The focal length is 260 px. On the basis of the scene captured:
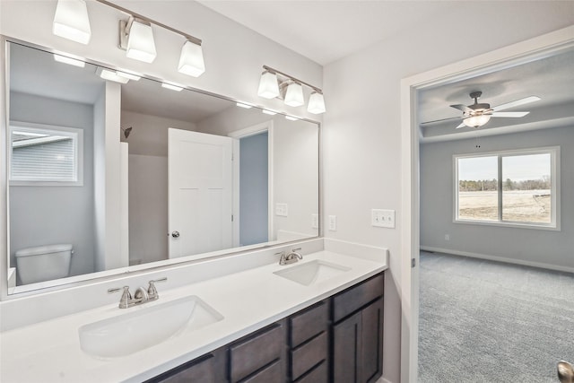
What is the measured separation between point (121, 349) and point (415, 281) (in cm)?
165

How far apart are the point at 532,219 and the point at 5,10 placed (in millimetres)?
6667

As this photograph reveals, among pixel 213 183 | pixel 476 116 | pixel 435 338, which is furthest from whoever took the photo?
pixel 476 116

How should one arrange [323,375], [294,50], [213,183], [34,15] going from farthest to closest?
[294,50] → [213,183] → [323,375] → [34,15]

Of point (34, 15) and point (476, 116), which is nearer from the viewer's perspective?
point (34, 15)

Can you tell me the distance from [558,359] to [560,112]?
357 centimetres

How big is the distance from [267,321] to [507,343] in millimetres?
2480

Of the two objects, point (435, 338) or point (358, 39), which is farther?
point (435, 338)

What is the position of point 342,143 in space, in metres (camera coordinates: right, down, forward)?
(0.44, -0.38, 2.05)

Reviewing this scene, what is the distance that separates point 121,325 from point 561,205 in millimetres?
6138

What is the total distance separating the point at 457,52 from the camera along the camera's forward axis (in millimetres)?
1512

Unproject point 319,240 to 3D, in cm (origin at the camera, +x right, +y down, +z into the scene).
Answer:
(27, 41, 215)

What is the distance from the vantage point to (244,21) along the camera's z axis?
1.63 m

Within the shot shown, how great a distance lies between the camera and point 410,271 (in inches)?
66.1

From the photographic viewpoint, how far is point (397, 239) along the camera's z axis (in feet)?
5.74

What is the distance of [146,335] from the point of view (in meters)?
1.04

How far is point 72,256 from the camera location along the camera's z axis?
43.9 inches

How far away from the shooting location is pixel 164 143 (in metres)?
1.41

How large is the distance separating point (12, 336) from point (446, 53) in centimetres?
241

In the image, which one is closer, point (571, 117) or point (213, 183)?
point (213, 183)

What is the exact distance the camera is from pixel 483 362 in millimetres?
2027

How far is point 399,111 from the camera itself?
1.74 meters

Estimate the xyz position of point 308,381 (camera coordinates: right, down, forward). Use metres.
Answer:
(0.10, 0.90, 1.23)
